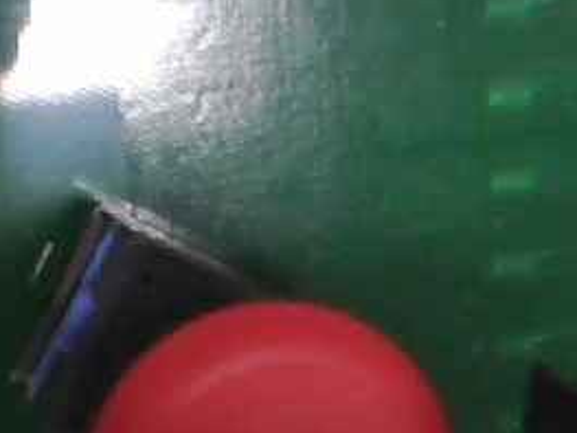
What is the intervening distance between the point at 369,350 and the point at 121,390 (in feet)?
0.10

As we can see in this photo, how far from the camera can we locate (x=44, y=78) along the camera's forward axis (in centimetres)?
16.8

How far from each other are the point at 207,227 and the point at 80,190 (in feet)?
0.07

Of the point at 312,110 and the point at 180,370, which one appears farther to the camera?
the point at 312,110

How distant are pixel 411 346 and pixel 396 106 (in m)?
0.04

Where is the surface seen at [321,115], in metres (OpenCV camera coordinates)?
(0.005, -0.017, 0.182)

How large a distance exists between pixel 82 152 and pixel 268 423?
0.07 metres

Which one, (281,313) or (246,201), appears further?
(246,201)

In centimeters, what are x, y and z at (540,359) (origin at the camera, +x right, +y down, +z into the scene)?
(4.5, 2.6, 20.1)

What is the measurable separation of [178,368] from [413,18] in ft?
0.28

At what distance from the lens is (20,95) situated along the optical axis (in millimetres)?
167

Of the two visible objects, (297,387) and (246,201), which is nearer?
(297,387)

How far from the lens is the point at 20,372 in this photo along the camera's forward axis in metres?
0.17

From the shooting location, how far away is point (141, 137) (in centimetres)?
17.4

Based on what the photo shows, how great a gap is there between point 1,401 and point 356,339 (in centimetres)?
7.1

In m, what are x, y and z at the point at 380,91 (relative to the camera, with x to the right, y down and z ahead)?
(0.015, -0.021, 0.185)

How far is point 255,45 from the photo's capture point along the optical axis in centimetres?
17.7

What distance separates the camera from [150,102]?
17.3 cm

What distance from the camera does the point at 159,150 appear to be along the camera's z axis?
0.17 meters

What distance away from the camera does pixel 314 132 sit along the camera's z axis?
0.18 meters

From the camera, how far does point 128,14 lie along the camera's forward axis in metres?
0.17
